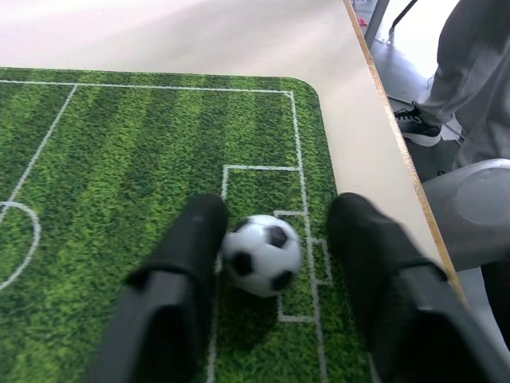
Question: teleop here, will the ball @ (262, 254) fit between the pads at 0.55 inches open?
Answer: no

Question: The mat @ (120, 159) is how far from the camera?
Answer: About 5.1 inches from the camera.

Question: From the camera, how far is the ball @ (262, 254)?
Answer: Close to 3.4 inches.

